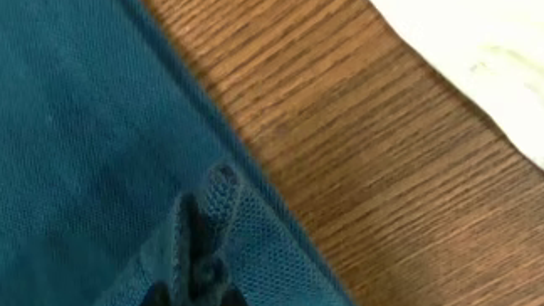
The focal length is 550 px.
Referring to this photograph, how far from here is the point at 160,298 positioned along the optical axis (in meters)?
0.084

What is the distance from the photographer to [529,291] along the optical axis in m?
0.155

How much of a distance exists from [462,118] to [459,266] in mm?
40

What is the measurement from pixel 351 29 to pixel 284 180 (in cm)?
4.5

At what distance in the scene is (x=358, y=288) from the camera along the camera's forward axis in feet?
0.521

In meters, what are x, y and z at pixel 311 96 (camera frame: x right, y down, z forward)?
(0.010, -0.015, 0.150)

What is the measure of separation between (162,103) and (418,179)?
73 millimetres

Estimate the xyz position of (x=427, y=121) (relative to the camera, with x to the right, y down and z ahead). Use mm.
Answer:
(40, -8, 149)

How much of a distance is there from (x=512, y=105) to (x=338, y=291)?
67 mm

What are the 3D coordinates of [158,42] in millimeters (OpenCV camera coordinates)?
(-32, -31, 150)

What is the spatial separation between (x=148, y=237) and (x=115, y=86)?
45mm

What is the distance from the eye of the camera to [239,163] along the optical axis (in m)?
0.154

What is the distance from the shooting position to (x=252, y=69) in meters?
0.150

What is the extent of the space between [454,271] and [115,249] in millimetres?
95

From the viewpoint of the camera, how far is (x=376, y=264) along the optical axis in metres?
0.157

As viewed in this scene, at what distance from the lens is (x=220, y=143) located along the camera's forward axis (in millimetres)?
154

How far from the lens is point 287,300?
0.156m

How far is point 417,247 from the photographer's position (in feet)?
0.509
